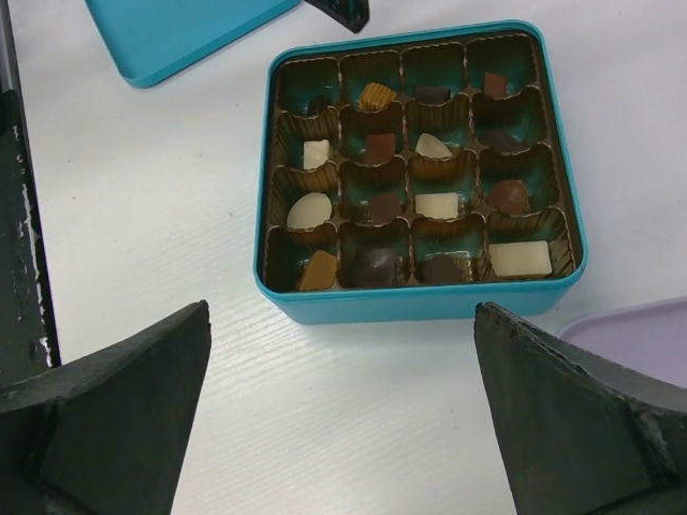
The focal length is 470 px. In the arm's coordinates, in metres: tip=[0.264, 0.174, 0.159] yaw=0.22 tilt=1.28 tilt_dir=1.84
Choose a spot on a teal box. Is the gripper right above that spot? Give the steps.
Teal box: pixel (320, 75)
Going straight down, the gripper lands at: (378, 376)
Error right in the picture ≈ -0.034 m
Error up in the picture ≈ 0.205 m
Picture right, in the arm's axes = (cos(yaw), sin(yaw)) = (cos(0.22), sin(0.22)) = (0.976, 0.218)
Picture up, in the arm's axes = (-sin(yaw), cos(yaw)) = (-0.218, 0.976)
Move = error right × picture right + error up × picture up = -0.034 × (0.976, 0.218) + 0.205 × (-0.218, 0.976) = (-0.078, 0.193) m
Target = tip + move = (0.264, 0.174) + (-0.078, 0.193) = (0.186, 0.367) m
Length of the move = √((-0.078)² + 0.193²) = 0.208 m
Lined up (within 0.02 m)? 0.208 ≥ 0.02, so no
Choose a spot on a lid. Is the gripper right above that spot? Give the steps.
Lid: pixel (162, 32)
Going straight down, the gripper lands at: (378, 376)
Error right in the picture ≈ -0.194 m
Error up in the picture ≈ 0.317 m
Picture right, in the arm's axes = (cos(yaw), sin(yaw)) = (cos(0.22), sin(0.22)) = (0.976, 0.218)
Picture up, in the arm's axes = (-sin(yaw), cos(yaw)) = (-0.218, 0.976)
Move = error right × picture right + error up × picture up = -0.194 × (0.976, 0.218) + 0.317 × (-0.218, 0.976) = (-0.258, 0.267) m
Target = tip + move = (0.264, 0.174) + (-0.258, 0.267) = (0.006, 0.441) m
Length of the move = √((-0.258)² + 0.267²) = 0.371 m
Lined up (within 0.02 m)? 0.371 ≥ 0.02, so no
